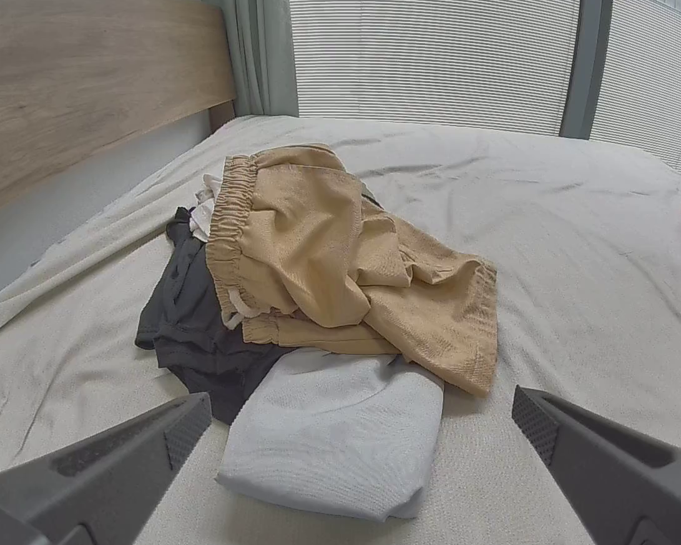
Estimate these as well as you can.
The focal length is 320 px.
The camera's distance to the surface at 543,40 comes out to 43.3 in.
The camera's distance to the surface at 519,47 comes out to 44.7 in.
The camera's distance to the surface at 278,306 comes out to 9.6 in.
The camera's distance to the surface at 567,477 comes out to 2.5 in.
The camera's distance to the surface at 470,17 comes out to 42.8 in.
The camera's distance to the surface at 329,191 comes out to 11.1 in.
